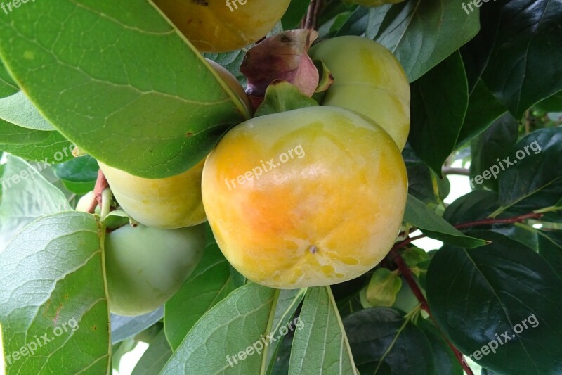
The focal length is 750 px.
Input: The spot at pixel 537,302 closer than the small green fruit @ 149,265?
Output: no
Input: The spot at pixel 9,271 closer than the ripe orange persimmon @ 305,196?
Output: no
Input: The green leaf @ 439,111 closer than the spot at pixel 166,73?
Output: no
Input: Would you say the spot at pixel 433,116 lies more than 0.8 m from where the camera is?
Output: no
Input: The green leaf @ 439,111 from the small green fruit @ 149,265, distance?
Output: 6.4 in
